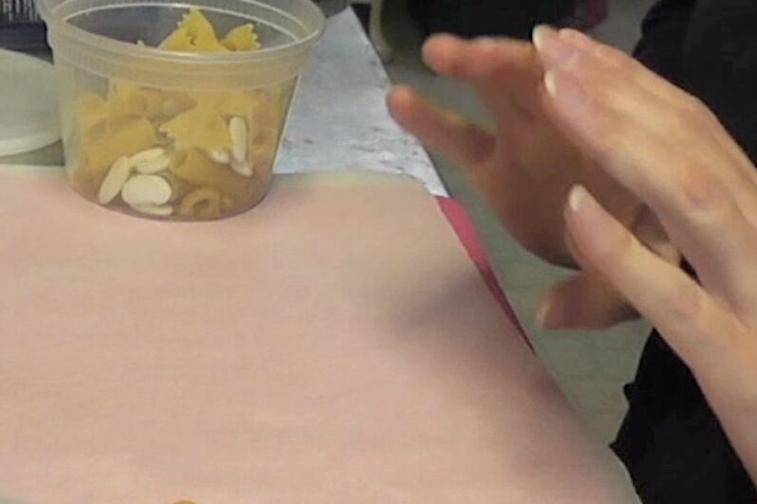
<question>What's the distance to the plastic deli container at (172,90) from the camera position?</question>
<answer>Estimated at 90.0 cm.</answer>
